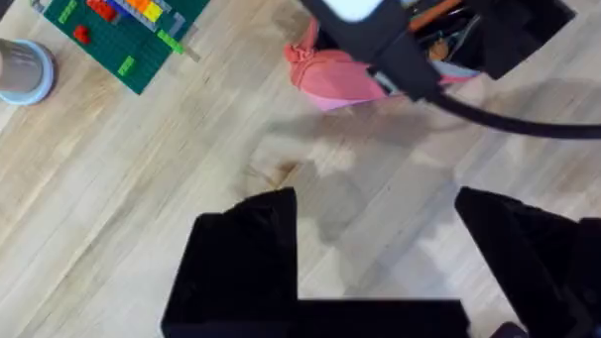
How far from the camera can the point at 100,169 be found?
44.1 centimetres

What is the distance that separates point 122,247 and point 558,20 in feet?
1.56

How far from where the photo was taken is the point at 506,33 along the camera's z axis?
0.803ft

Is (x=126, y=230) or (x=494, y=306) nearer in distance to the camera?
(x=494, y=306)

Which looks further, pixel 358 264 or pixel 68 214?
pixel 68 214

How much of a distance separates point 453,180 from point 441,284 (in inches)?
4.61

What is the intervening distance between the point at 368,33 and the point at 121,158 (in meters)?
0.38

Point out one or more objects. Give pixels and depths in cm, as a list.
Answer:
- tape roll (46,73): 43.0 cm
- bag (338,74): 34.6 cm

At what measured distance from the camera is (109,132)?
43.9cm

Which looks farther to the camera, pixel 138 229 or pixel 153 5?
pixel 138 229

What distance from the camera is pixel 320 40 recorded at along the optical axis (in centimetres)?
34.1

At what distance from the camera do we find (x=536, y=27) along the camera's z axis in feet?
0.77

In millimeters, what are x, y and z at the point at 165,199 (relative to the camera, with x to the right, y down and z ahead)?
(-164, 37, 434)

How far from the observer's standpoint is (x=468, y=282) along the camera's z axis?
0.40 meters

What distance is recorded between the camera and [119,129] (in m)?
0.44

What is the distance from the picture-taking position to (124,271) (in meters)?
0.44

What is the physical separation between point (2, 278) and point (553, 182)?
67.0 centimetres

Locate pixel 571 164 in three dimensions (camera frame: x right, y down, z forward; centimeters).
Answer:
(28.9, -0.5, 38.9)
